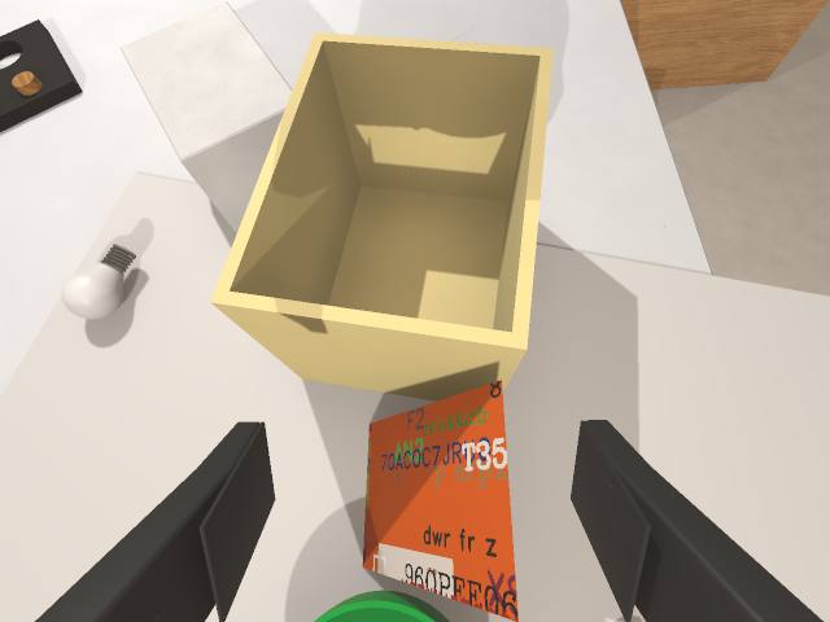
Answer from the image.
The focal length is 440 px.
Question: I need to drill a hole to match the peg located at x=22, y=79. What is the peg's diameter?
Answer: 0.016 meters.

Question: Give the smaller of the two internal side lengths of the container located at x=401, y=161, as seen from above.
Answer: 0.094 meters.

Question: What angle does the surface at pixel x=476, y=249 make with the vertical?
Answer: 90 deg.

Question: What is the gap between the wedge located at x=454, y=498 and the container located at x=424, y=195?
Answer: 0.008 meters.

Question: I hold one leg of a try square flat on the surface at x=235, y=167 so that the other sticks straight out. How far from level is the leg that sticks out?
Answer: 0 deg.

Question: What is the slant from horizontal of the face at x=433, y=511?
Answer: 58 deg.

